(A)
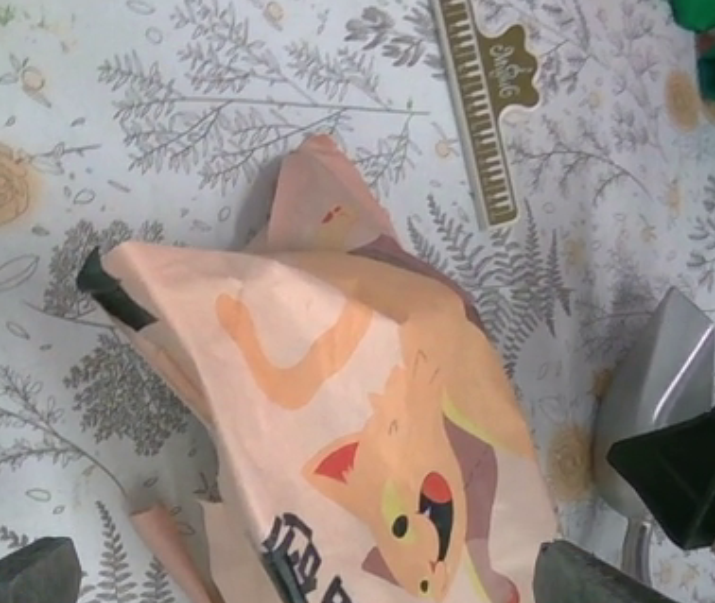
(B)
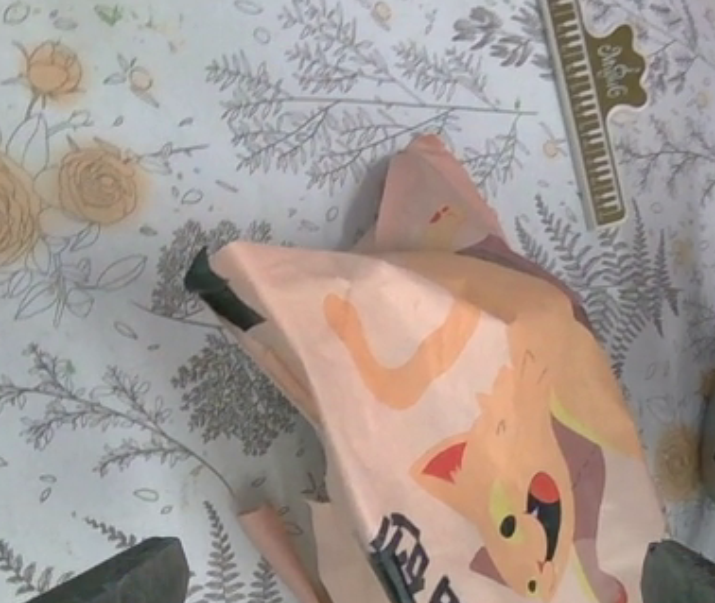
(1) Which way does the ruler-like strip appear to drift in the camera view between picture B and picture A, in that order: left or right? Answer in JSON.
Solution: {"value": "left"}
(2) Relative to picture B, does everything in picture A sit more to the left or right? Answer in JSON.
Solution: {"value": "left"}
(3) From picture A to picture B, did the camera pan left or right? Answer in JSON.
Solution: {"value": "left"}
